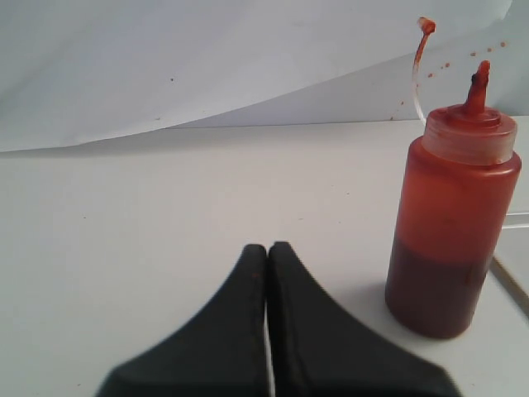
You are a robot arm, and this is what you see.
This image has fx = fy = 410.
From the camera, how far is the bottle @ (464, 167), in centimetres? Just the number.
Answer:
23.2
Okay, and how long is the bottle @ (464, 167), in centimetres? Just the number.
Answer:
17.2
